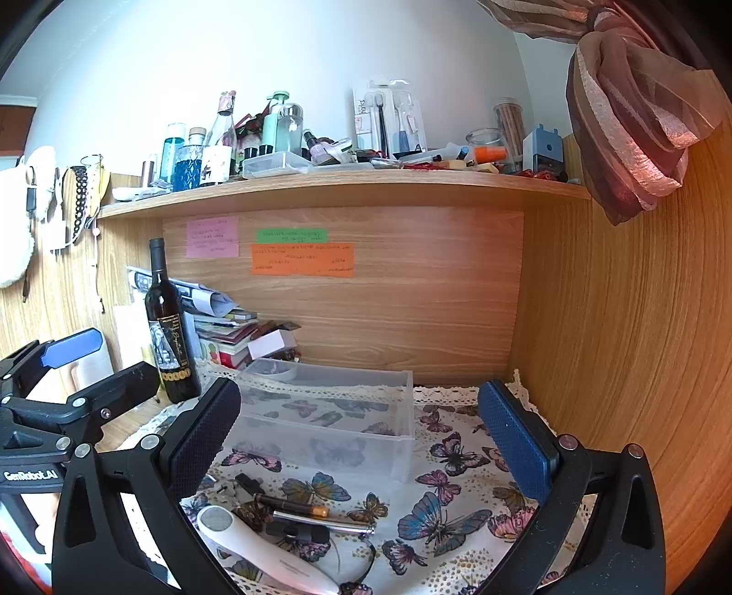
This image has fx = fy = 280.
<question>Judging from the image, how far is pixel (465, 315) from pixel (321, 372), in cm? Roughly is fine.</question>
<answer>roughly 28 centimeters</answer>
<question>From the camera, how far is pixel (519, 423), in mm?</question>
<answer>It's 75 millimeters away.</answer>
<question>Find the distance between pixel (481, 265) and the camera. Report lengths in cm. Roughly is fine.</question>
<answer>48 centimeters or so.</answer>
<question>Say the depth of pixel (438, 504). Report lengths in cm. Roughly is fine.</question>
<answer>Roughly 24 centimeters from the viewpoint.</answer>
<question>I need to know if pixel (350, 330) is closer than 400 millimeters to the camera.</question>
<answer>no</answer>
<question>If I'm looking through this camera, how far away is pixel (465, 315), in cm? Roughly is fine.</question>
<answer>Depth: 50 centimeters.</answer>
